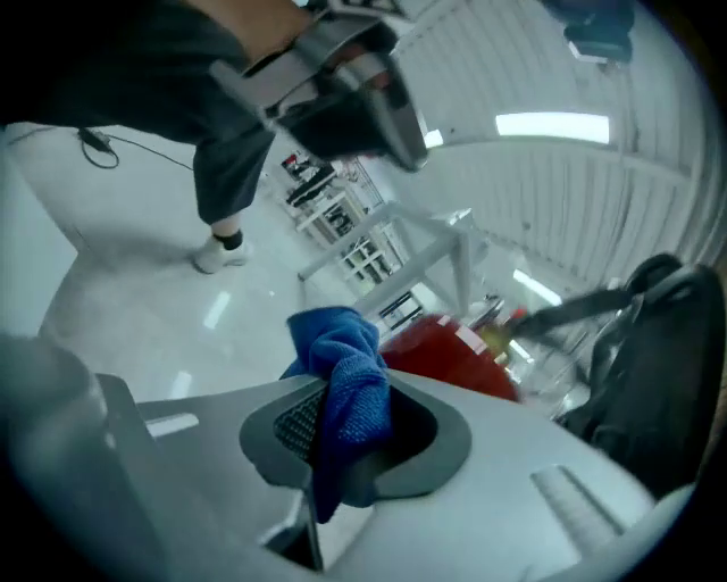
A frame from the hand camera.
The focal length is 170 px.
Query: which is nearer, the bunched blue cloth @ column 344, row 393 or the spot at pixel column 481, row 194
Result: The bunched blue cloth @ column 344, row 393
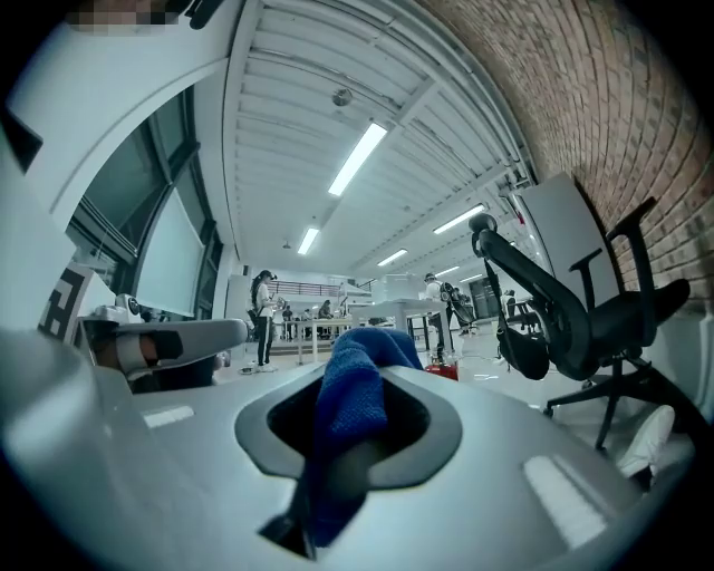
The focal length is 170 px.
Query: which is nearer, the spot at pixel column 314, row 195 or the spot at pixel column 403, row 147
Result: The spot at pixel column 403, row 147
